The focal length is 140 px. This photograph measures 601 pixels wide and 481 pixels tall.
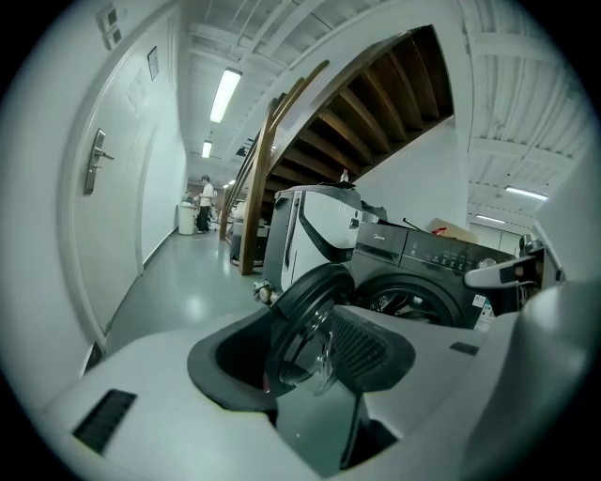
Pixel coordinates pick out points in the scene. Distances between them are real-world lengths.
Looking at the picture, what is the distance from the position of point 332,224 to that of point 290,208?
356 millimetres

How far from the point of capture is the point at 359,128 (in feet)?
4.407

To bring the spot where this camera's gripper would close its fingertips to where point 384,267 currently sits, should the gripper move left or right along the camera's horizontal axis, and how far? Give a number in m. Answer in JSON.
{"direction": "right", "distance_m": 0.309}

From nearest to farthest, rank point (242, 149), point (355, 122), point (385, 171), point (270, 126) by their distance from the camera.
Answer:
point (355, 122) → point (270, 126) → point (385, 171) → point (242, 149)

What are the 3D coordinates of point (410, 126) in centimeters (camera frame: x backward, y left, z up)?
(-131.5, -146.2, 150.2)

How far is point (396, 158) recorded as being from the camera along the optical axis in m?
1.657

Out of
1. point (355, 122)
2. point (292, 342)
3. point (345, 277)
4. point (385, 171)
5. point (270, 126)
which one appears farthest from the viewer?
point (385, 171)

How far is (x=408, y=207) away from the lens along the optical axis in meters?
1.605

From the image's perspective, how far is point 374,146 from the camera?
1.625 metres

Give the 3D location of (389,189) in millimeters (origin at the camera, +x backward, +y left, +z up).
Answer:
(-1772, -1243, 697)

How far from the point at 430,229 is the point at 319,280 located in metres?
1.926

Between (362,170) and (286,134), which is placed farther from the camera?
(362,170)

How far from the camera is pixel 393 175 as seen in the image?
5.611 ft

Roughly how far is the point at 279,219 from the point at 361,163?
5.588ft

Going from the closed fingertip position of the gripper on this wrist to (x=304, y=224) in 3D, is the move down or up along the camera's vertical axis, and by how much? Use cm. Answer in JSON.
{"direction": "up", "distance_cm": 15.1}

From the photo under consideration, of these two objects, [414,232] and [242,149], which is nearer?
[414,232]

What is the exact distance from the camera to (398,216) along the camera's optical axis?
1699 millimetres

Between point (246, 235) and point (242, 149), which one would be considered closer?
point (246, 235)

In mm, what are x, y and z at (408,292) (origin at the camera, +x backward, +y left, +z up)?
(-425, -389, -197)

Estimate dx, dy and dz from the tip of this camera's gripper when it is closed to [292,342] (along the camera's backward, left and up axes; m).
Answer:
(-0.143, 0.026, -0.160)

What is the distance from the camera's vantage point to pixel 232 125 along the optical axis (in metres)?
2.448

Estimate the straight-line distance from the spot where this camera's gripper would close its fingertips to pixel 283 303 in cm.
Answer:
17.9

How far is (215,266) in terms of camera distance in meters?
1.891

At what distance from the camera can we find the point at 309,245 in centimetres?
92.7

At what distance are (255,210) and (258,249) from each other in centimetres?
60.1

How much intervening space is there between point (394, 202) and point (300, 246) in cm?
159.3

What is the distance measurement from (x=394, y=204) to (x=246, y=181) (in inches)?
98.65
